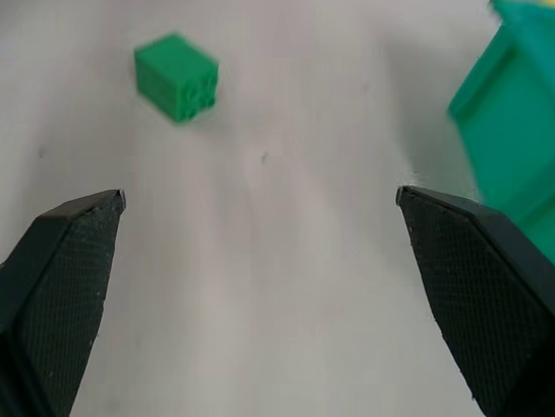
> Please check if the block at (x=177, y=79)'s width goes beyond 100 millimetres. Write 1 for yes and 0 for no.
0
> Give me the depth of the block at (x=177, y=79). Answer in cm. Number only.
22.2
